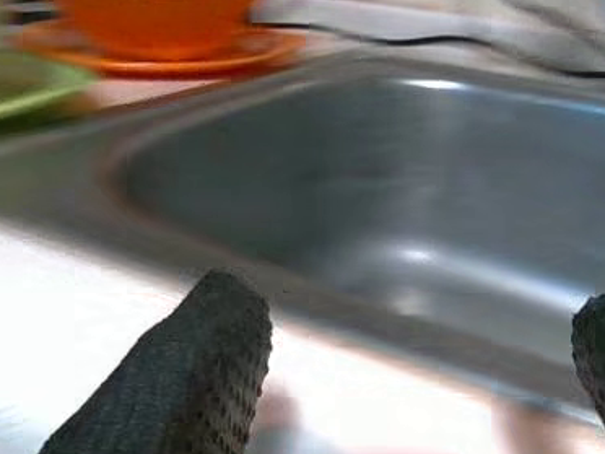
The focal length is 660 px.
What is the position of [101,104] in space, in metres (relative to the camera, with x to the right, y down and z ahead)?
(-0.117, -0.072, 0.406)

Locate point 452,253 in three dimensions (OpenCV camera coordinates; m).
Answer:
(0.130, 0.022, 0.551)

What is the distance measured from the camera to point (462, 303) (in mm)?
527

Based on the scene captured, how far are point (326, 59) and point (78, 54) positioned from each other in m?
0.19

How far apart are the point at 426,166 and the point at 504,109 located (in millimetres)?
79

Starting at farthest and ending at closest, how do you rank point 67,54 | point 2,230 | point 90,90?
1. point 67,54
2. point 90,90
3. point 2,230

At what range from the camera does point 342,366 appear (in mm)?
165

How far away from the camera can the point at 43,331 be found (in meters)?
0.19

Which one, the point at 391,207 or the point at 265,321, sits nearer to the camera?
the point at 265,321

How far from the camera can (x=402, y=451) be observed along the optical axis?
0.451 ft

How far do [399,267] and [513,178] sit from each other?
0.400ft

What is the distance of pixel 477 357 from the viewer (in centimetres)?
16.8

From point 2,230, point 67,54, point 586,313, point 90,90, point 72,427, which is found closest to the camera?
point 72,427

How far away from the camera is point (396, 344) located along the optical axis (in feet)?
0.57

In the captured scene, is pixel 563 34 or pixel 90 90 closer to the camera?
pixel 90 90

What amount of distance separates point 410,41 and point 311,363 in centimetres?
51.3

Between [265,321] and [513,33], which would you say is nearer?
[265,321]

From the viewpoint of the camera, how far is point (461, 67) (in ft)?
1.77

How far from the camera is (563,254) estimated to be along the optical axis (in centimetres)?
50.7

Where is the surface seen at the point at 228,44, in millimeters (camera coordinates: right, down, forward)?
(-55, -140, 518)

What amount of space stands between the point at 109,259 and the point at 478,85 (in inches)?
14.87

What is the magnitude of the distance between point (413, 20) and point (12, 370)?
0.54 m

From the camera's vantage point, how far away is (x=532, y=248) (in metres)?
0.52
